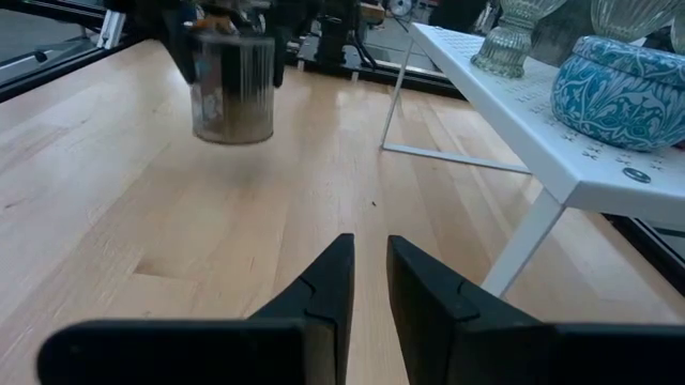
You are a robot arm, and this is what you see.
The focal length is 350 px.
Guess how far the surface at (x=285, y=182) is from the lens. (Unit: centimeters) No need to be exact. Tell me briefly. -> Estimated at 36 centimetres.
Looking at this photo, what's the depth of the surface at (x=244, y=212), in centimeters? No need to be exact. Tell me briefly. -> Roughly 31 centimetres from the viewpoint.
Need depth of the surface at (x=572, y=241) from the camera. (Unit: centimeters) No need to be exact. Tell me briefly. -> Roughly 37 centimetres from the viewpoint.
